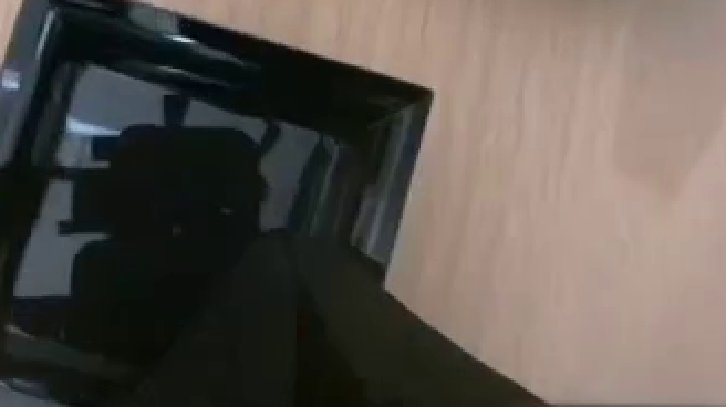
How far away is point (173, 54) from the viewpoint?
0.390 feet

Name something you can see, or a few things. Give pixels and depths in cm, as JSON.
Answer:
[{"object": "square plate", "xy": [160, 220], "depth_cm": 12.1}]

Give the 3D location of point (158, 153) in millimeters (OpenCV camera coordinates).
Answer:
(-36, -9, 121)

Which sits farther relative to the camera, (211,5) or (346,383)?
(211,5)

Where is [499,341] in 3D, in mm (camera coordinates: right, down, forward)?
(22, 23, 130)

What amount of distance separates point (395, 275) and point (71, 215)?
5.6 cm

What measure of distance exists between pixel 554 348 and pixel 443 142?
0.04m

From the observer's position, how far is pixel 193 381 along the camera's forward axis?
0.06 m

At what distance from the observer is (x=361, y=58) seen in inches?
4.83

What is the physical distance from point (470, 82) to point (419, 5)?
1.6cm

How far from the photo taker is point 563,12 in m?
0.13

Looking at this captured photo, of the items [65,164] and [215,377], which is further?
[65,164]

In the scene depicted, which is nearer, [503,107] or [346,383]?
[346,383]

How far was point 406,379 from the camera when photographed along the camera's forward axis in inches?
2.66

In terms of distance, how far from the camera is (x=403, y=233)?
0.412 ft

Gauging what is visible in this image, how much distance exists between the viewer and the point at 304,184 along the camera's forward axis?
126mm

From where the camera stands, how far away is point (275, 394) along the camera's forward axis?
63 mm

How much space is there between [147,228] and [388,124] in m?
0.05
